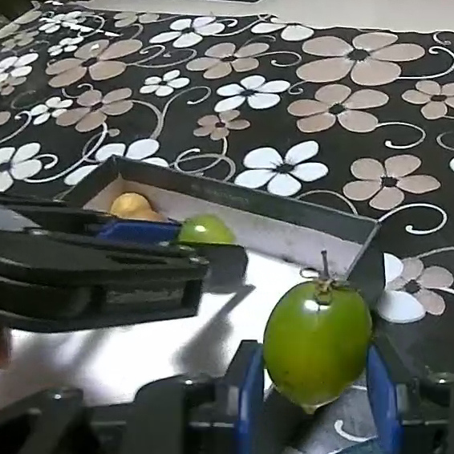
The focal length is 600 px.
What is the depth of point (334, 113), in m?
0.417
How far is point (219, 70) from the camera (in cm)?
49.4
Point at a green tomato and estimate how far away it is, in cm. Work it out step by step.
Pixel: (317, 338)
Edges: (282, 393), (351, 290)
Size in the image = √((351 − 282)² + (393 − 290)²) = 124 px
Actual size ≈ 2.9 cm
Depth = focal length × actual size ÷ size in the image = 600 × 2.9 ÷ 124 = 14.0 cm
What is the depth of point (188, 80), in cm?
48.8
